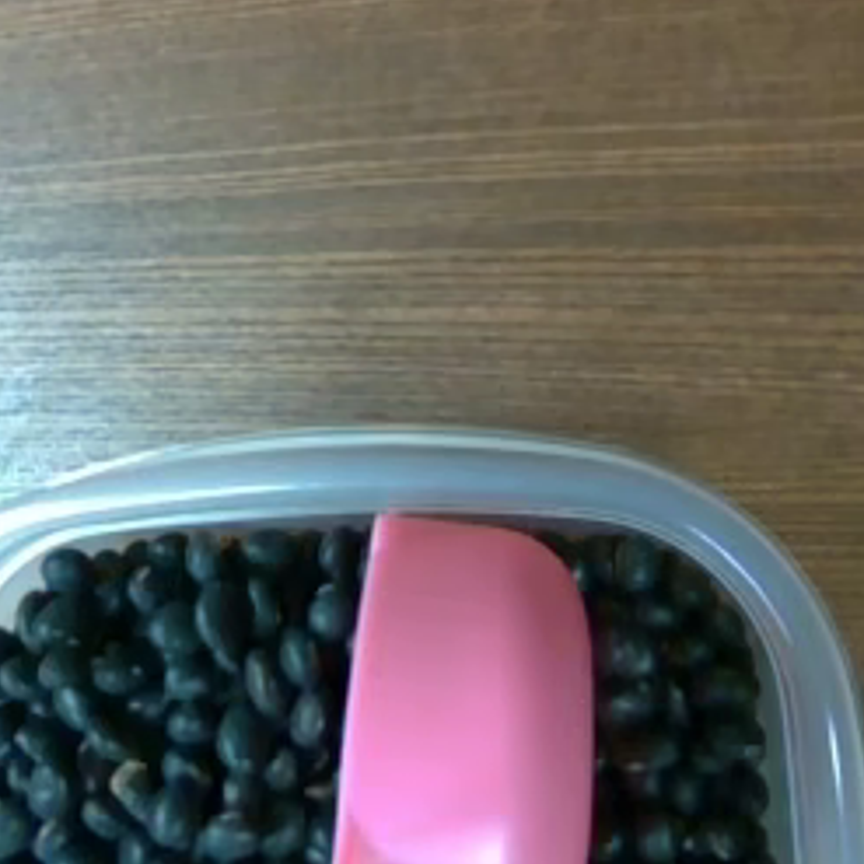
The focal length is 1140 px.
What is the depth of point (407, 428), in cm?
25.3
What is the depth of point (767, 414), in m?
0.236
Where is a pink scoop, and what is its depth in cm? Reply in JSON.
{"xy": [466, 785], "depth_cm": 15.3}
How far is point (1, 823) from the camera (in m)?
0.190
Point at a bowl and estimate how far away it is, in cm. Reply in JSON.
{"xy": [309, 477], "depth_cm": 18.1}
